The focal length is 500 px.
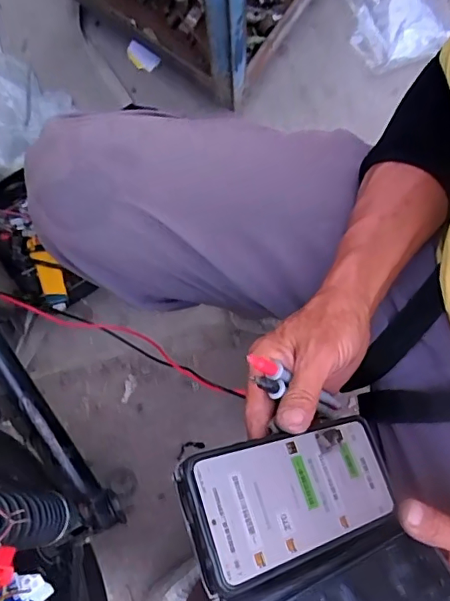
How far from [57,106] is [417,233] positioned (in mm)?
730

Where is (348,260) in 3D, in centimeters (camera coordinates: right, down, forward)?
(9.6, -3.0, 39.1)

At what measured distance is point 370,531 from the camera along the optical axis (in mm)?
321

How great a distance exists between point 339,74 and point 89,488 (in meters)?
0.82

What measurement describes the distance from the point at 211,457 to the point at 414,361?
0.25m

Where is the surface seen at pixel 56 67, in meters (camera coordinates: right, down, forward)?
(-0.310, -0.426, 1.019)

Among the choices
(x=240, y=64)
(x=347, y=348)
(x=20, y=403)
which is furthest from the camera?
(x=240, y=64)

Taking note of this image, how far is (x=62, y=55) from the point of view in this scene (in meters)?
1.02

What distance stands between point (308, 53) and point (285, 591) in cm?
93.2

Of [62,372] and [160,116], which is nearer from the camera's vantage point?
[160,116]

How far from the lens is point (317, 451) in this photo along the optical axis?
1.089 ft

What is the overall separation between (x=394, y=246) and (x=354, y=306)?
0.07 metres

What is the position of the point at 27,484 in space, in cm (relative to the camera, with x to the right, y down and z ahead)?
(-26.3, 24.7, 66.3)

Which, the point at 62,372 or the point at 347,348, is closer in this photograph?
the point at 347,348

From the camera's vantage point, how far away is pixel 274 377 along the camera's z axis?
0.35m

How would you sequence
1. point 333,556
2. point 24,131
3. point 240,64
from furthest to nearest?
point 24,131 > point 240,64 > point 333,556

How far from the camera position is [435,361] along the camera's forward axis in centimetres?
44.4

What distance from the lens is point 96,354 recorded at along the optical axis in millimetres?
862

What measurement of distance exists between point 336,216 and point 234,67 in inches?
17.04

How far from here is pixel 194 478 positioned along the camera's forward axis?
0.913 ft

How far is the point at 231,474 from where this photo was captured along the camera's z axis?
290mm

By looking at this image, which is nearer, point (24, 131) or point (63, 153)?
point (63, 153)

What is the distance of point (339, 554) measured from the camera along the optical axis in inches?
11.85
